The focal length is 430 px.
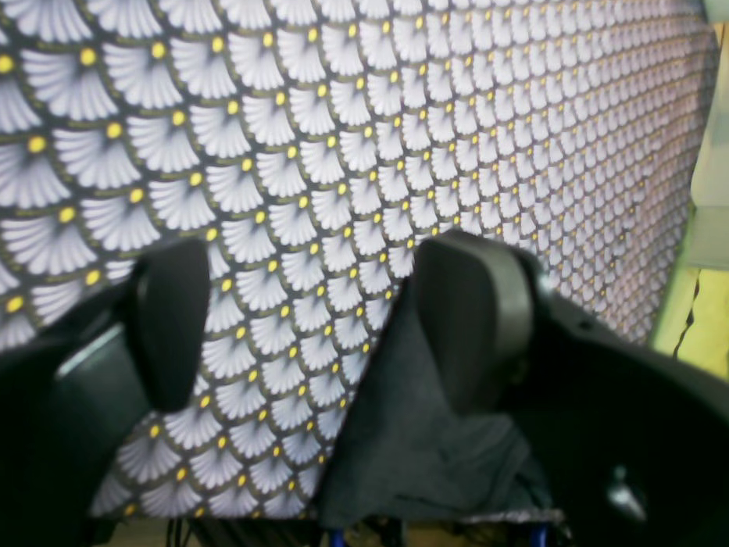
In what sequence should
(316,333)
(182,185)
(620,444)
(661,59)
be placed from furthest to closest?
(661,59) > (316,333) > (182,185) > (620,444)

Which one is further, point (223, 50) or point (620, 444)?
point (223, 50)

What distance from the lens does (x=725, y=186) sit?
74.1 centimetres

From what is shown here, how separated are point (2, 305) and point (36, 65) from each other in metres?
0.093

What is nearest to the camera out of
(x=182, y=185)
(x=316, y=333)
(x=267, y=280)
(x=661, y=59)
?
(x=182, y=185)

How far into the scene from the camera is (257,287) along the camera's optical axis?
0.758 ft

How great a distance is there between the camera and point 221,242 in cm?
21.4

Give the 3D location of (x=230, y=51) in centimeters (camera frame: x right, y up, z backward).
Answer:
(-6.5, 10.7, -20.1)

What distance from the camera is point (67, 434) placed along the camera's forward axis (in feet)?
0.209

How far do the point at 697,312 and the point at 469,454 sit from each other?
705 millimetres

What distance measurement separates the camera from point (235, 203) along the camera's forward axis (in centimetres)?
21.6

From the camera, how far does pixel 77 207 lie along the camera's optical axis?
6.59 inches

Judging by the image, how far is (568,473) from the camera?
0.074m

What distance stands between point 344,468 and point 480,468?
0.155 m

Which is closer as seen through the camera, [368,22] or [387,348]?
[368,22]

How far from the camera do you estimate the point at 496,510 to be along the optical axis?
16.39 inches

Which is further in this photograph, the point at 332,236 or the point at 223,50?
the point at 332,236

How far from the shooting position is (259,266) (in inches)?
9.06

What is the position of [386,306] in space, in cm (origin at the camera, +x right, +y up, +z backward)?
(1.5, -2.4, -30.3)

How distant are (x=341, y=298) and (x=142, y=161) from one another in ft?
0.464

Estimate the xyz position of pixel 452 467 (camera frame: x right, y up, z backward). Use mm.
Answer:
(72, -160, -354)

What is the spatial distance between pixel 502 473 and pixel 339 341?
0.237m
